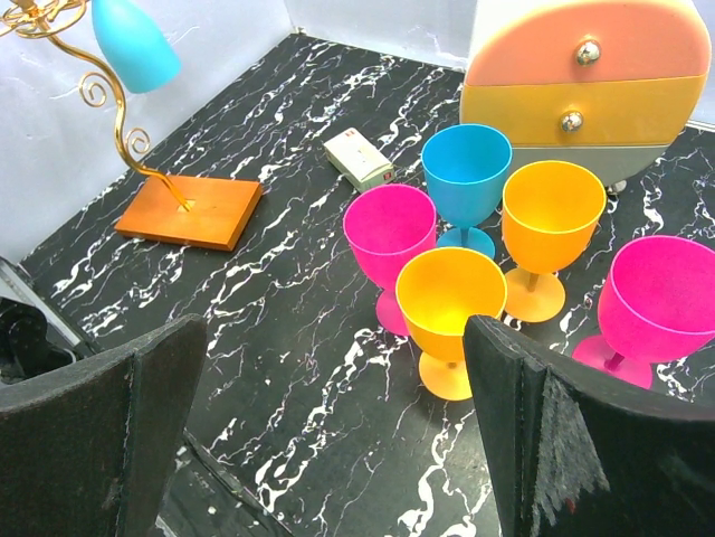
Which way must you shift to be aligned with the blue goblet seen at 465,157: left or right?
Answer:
Right.
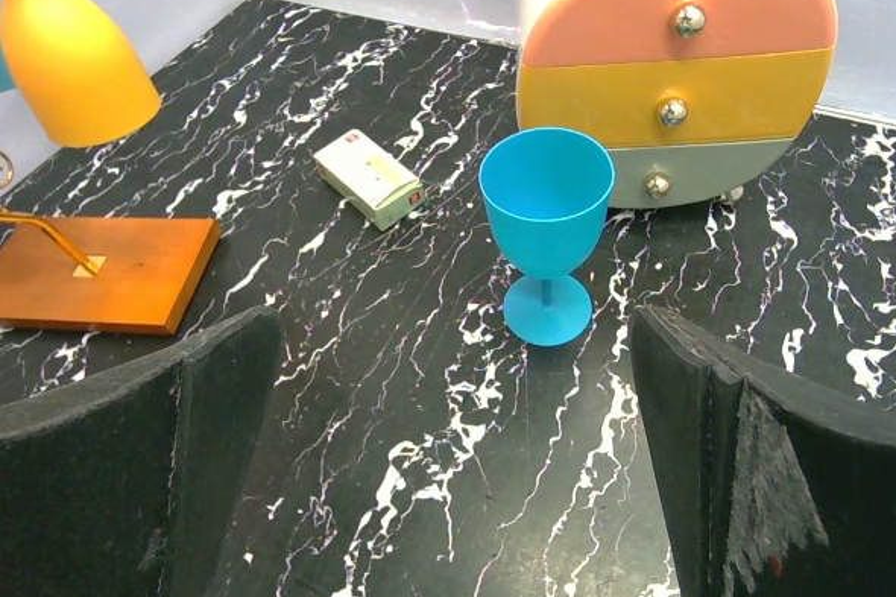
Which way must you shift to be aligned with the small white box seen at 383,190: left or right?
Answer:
Left.
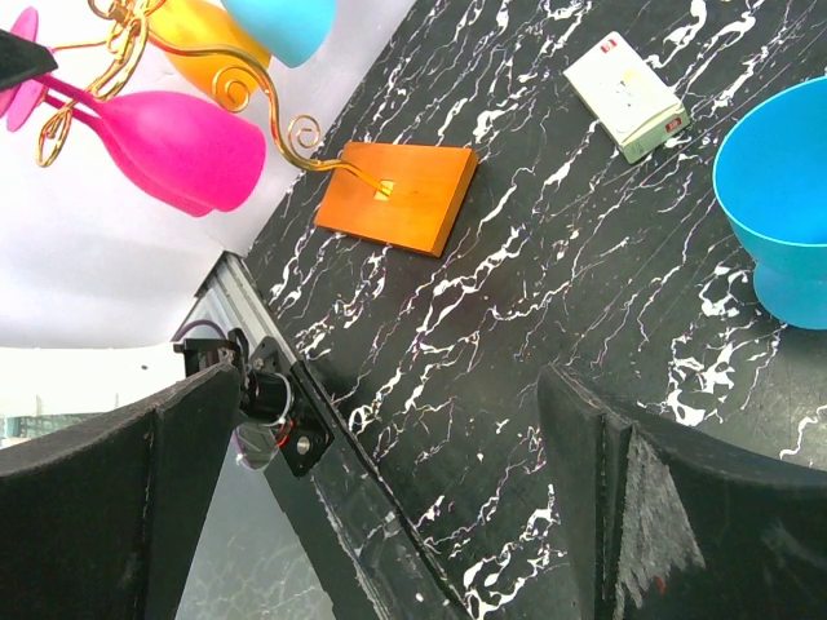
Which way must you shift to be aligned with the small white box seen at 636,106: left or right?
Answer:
Right.
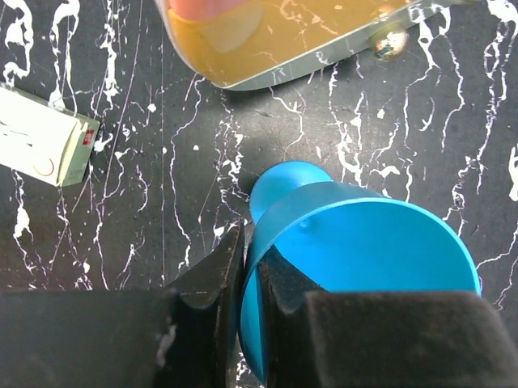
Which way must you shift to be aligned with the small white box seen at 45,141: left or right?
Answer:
Left.
